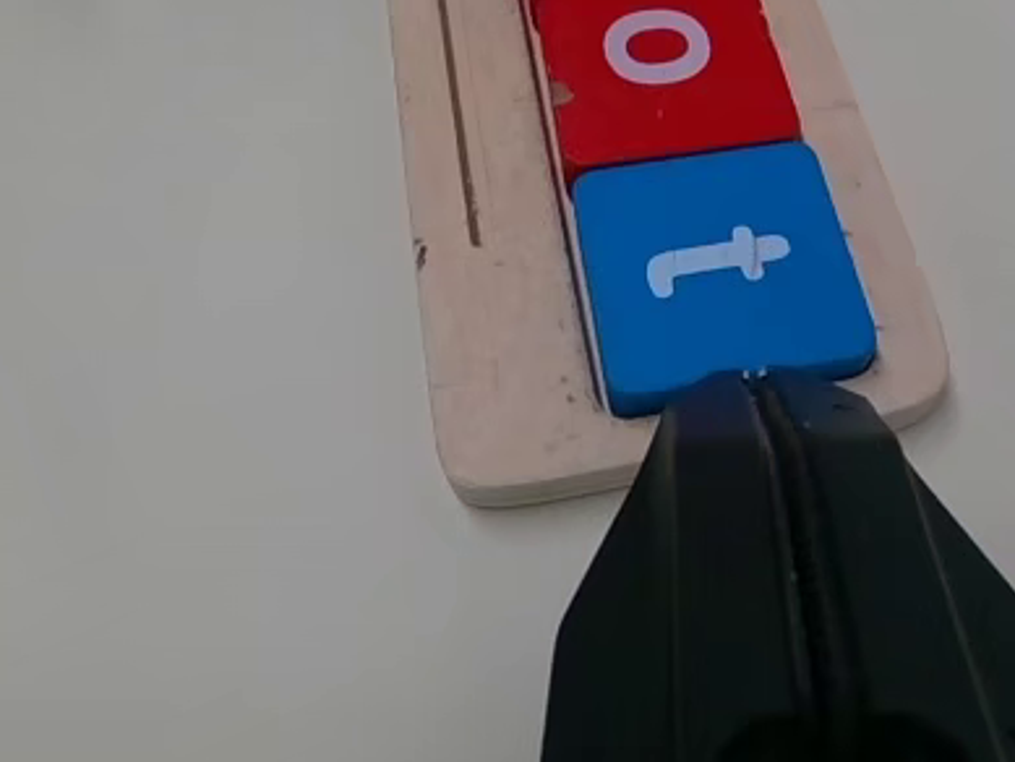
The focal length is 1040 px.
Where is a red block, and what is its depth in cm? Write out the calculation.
Position in the image: (661, 66)
Opposite edges: (550, 90), (773, 45)
Size in pixels = sqrt((773 - 550)^2 + (90 - 45)^2) = 227 px
Physical size: about 3.2 cm
Distance from the camera = focal length * physical size / size in pixels = 1040 * 3.2 / 227 = 14.7 cm
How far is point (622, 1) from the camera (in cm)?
15.0
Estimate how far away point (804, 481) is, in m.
0.071
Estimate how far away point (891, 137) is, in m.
0.154
